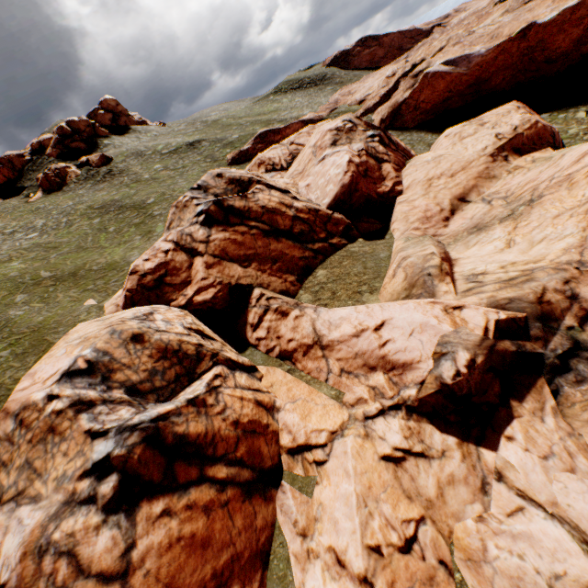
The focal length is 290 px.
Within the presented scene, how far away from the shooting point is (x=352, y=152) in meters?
26.0

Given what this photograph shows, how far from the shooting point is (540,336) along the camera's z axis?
467 inches

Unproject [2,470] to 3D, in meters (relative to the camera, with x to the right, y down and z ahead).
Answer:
(-8.65, 5.24, 8.72)

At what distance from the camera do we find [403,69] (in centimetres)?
4534

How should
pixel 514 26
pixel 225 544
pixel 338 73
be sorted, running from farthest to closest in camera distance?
pixel 338 73
pixel 514 26
pixel 225 544

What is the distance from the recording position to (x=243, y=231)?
20.3 metres

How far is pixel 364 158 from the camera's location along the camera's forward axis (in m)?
25.5

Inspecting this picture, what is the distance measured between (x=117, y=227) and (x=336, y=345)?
105 feet

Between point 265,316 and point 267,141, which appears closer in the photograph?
point 265,316

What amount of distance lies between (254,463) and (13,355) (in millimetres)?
20102

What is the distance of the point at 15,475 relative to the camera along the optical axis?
338 inches

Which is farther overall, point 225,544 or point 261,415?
point 261,415

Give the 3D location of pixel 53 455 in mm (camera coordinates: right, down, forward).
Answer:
(-7195, 4829, 8805)

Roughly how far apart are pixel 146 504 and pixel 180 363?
17.3 feet

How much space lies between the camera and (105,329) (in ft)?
41.1

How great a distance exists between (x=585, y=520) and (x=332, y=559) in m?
7.17

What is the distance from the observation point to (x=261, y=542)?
398 inches

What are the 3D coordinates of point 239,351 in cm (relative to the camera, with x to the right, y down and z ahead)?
(-322, 339, 1734)

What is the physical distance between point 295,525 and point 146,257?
16.9m

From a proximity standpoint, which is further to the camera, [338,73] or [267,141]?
[338,73]

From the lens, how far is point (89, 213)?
129 ft

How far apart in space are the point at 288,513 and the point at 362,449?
356 cm

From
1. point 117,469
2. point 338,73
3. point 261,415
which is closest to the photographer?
point 117,469
